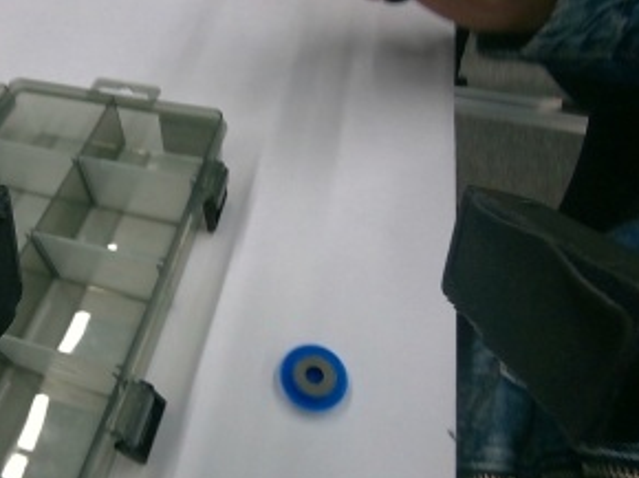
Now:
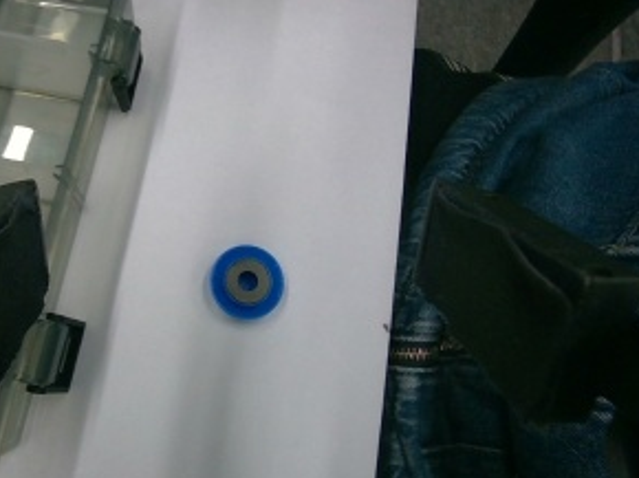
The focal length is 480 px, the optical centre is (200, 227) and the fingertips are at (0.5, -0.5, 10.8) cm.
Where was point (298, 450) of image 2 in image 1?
out of view
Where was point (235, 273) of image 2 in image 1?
[302, 368]
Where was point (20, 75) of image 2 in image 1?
[132, 200]
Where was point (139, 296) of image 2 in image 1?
[215, 382]
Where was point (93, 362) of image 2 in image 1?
[171, 439]
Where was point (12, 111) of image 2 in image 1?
[118, 232]
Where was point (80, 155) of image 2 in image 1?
[177, 256]
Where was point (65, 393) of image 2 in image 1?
[143, 464]
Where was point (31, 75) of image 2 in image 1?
[141, 201]
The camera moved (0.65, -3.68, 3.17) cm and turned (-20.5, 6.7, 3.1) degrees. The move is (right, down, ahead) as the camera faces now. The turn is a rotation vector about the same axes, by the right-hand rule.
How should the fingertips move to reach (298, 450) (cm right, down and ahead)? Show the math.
Match in image 1: out of view, so can't triangulate
Depth by eye ≈ 18.1 cm
Right of the camera = (x − centre x) × depth ÷ focal length = (298 − 200) × 18.1 ÷ 480 = 3.7 cm
Down from the camera = (y − centre y) × depth ÷ focal length = (450 − 227) × 18.1 ÷ 480 = 8.4 cm
Offset = (right, down, depth) − fingertips = (3.7, 8.4, 18.1) − (0.5, -0.5, 10.8) = (3.2, 8.9, 7.3) cm
Between the fingers? no
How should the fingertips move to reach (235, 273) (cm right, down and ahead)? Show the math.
Match in image 1: (302, 368)
Lens distortion: small
Without the rotation = (302, 368) rotated by (20.5, -6.7, -3.1) degrees = (244, 187)
Shift in y = 187 − 273 = -86 px
Pixels from centre = 187 − 227 = -40 px
Depth = (focal length × move down − pixels from centre × move ahead) ÷ shift = (480 × (-3.68) − (-40) × 3.17) ÷ (-86) = (-1766.4 − (-126.8)) ÷ (-86) = -1639.6 ÷ (-86) = 19.1 cm
Right of the camera = (x − centre x) × depth ÷ focal length = (235 − 200) × 19.1 ÷ 480 = 1.4 cm
Down from the camera = (y − centre y) × depth ÷ focal length = (273 − 227) × 19.1 ÷ 480 = 1.8 cm
Offset = (right, down, depth) − fingertips = (1.4, 1.8, 19.1) − (0.5, -0.5, 10.8) = (0.9, 2.3, 8.3) cm
Between the fingers? no
